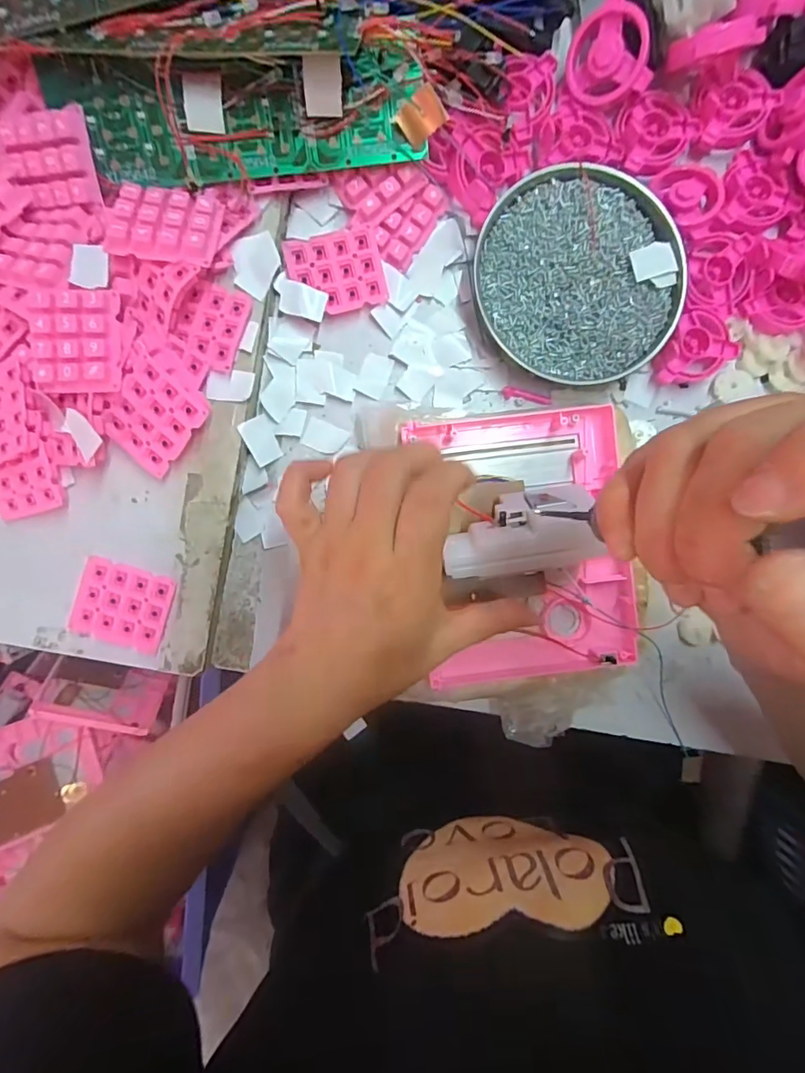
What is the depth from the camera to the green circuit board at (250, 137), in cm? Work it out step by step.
Opposite edges: (41, 91), (419, 83)
Physical size across the view ≈ 22.1 cm
Size in pixels = √((419 − 41)² + (91 − 83)²) = 378 px
Focal length ≈ 490 px
Depth = focal length × physical size / size in pixels = 490 × 22.1 / 378 = 28.6 cm
